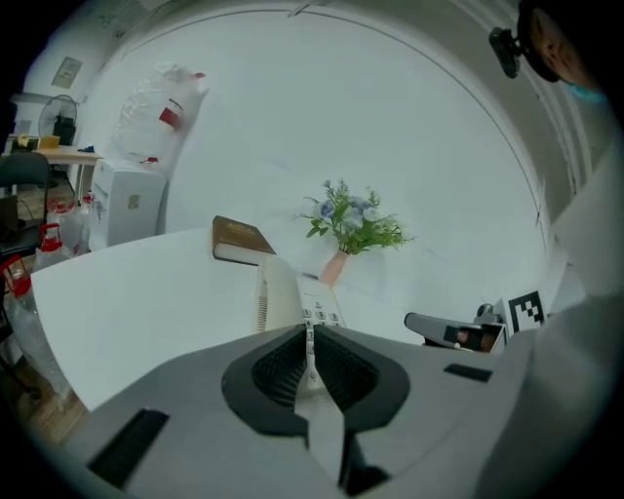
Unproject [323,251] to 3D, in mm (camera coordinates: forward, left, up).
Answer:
(584, -49, -6)

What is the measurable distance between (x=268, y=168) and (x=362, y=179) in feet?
1.19

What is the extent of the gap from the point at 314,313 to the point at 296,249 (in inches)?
14.68

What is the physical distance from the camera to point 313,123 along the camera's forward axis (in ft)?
1.54

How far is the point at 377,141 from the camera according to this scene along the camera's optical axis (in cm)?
47.6

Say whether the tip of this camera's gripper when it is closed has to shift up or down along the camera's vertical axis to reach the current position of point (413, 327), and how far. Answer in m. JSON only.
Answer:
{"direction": "down", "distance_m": 0.057}

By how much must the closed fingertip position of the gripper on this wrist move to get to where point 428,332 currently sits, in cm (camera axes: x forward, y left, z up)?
(3.8, -14.7, -5.5)

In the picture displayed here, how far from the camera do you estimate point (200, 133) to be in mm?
472

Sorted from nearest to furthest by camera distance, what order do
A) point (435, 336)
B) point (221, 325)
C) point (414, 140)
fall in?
point (435, 336) < point (221, 325) < point (414, 140)

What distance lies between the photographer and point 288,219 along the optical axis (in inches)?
21.97

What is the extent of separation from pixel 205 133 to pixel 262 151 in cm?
32.4

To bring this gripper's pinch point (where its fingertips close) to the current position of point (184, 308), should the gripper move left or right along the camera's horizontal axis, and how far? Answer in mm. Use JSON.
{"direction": "left", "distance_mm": 192}

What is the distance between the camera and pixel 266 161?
0.51 metres

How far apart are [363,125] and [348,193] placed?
354mm

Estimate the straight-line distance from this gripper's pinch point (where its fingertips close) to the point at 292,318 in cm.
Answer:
7.1

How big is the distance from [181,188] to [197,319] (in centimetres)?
69.6

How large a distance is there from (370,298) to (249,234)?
52.1 cm

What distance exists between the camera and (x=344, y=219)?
35.9cm

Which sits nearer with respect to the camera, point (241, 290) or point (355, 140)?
point (241, 290)

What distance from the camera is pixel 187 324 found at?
0.15 meters

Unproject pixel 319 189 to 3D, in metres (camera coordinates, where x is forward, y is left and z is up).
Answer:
(0.529, -0.032, 0.230)

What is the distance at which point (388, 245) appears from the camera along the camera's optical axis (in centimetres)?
41.9

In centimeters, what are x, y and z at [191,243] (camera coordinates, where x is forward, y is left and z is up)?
(32.2, 31.0, 1.9)

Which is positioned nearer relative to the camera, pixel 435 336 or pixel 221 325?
pixel 435 336

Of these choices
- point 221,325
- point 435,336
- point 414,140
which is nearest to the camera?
point 435,336

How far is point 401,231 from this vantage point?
0.37m
